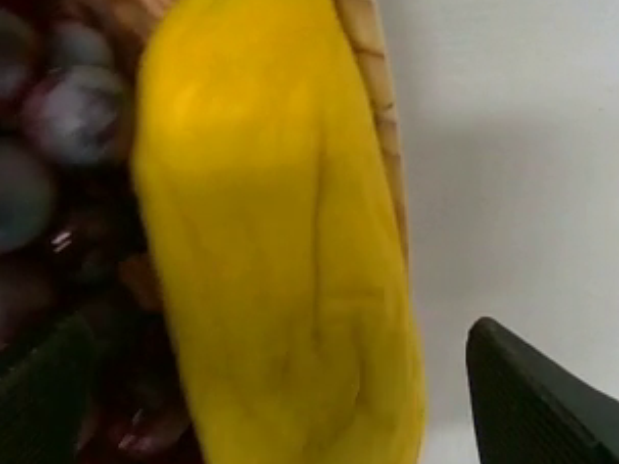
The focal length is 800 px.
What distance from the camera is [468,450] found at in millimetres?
251

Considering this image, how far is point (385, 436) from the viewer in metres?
0.158

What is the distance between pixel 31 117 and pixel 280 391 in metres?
0.067

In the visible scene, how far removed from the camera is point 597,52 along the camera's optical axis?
0.645 feet

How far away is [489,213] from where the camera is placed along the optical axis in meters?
0.216

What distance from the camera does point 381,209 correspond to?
155 mm

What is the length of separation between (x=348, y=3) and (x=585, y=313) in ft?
0.395

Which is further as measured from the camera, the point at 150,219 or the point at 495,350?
the point at 150,219

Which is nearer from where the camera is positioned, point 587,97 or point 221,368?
point 221,368

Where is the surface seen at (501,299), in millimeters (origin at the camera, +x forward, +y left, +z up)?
(227, -54, -19)

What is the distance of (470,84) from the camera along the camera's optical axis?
0.201 metres

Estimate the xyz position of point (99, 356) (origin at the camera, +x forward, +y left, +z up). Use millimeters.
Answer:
(152, 40, -24)

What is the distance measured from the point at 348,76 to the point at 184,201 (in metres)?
0.039

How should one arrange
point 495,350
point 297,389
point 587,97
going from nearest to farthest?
point 495,350 < point 297,389 < point 587,97

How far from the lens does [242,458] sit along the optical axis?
154 mm

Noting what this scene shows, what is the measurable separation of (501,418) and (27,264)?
0.280 feet

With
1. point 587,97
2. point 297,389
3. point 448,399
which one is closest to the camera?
point 297,389

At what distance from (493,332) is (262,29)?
0.067 m

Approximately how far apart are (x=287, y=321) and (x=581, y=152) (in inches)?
4.04

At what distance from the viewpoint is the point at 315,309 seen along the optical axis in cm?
14.9

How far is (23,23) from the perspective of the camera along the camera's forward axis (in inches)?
5.68

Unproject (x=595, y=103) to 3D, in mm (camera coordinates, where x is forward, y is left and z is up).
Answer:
(202, -72, 33)

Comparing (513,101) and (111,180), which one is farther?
(513,101)
